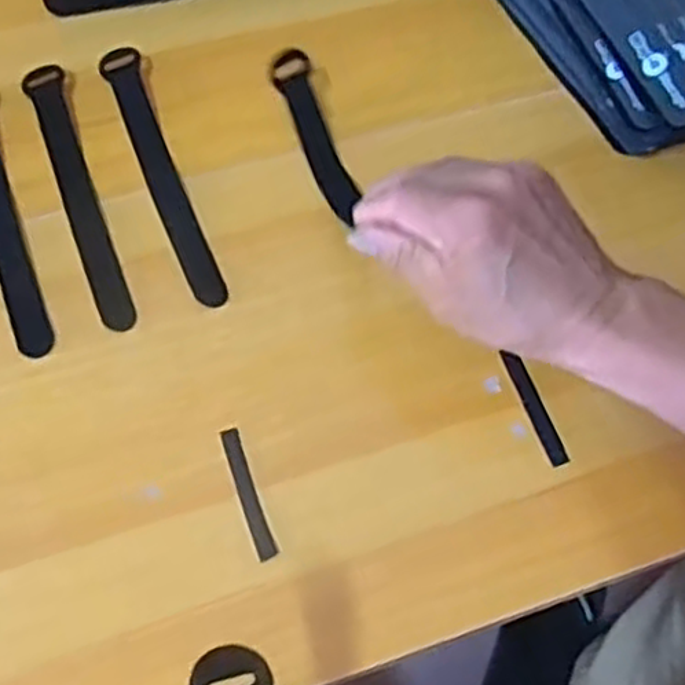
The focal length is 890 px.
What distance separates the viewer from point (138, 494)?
0.431 metres

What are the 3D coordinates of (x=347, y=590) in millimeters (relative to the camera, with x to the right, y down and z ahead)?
(2, 118, 416)

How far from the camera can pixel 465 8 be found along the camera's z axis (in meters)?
0.615

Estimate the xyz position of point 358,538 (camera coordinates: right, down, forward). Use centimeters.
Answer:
(0.7, 9.6, 42.9)

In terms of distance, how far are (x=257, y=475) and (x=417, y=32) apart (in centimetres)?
33.3

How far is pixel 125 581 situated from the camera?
413 millimetres

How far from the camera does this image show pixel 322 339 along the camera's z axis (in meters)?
0.483

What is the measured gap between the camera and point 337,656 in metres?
0.398

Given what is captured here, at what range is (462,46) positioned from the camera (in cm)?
60.2

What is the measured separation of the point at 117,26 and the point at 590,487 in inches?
16.35

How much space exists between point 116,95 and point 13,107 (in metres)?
0.063

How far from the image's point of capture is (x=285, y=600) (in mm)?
412

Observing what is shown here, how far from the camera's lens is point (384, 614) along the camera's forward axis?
0.411 m

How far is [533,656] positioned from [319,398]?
0.510 m

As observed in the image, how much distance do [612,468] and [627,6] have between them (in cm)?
27.7

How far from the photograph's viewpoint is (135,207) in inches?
20.58

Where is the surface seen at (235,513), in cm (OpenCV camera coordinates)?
(-5.2, 8.4, 43.2)

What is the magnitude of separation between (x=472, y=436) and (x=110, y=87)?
1.029 ft
